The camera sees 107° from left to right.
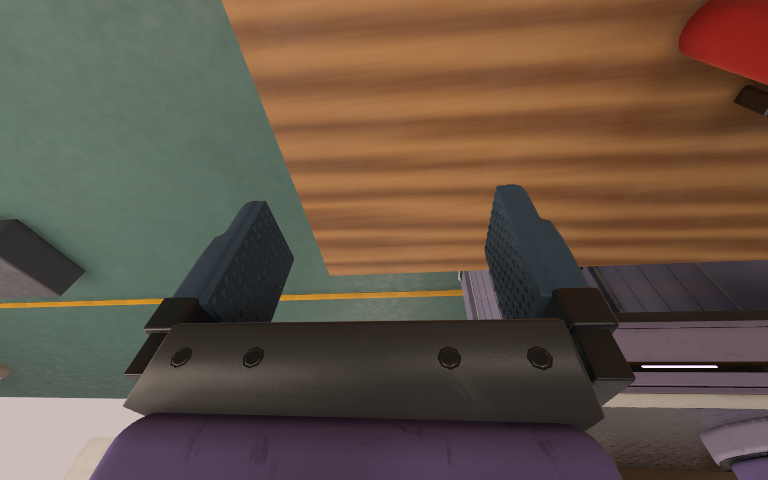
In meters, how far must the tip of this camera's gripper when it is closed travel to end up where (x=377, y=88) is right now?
0.237

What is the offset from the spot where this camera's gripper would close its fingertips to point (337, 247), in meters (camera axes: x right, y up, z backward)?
(-0.077, -0.019, -0.355)

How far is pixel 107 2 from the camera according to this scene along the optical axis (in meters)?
0.878

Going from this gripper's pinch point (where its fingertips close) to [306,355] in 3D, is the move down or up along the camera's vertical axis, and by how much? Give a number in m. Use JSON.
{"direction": "down", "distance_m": 0.032}

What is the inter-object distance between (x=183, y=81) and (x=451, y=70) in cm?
114.2

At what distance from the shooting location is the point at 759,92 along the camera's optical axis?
0.277 meters

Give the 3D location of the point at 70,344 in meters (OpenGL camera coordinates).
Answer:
(-2.927, -0.976, -2.687)

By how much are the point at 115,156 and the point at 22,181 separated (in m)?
0.574

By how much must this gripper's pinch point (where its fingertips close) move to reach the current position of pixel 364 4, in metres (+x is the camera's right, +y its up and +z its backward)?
(-0.016, 0.207, -0.129)

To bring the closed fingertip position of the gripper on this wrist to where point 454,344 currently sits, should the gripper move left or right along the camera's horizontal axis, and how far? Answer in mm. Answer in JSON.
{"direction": "right", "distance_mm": 16}

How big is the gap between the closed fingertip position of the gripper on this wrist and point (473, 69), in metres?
0.250

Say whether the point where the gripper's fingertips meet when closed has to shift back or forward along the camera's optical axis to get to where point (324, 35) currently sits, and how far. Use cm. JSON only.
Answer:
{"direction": "forward", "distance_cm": 14.7}

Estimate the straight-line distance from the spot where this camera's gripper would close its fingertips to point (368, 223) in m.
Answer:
0.316

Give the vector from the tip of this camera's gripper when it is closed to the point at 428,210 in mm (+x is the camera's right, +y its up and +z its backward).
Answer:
(67, 37, -291)

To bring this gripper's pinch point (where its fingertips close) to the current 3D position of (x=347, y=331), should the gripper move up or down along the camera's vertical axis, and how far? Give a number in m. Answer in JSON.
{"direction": "down", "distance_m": 0.027}

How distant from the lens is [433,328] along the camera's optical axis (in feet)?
0.212

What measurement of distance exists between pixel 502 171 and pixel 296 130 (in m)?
0.263

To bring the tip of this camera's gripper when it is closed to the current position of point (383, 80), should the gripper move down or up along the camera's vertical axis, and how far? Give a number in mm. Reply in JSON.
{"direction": "up", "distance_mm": 162}

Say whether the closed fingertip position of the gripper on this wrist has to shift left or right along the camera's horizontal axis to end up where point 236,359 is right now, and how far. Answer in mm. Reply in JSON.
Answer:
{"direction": "left", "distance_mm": 32}

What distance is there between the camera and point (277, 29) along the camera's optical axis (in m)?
0.276
